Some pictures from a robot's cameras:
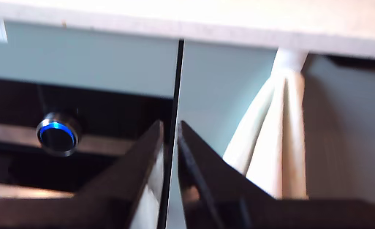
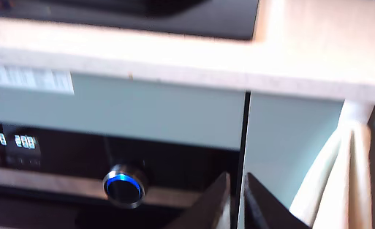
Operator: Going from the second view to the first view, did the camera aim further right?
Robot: yes
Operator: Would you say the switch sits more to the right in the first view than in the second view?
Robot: no
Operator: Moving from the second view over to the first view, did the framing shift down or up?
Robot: down
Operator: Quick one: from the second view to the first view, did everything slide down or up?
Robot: up
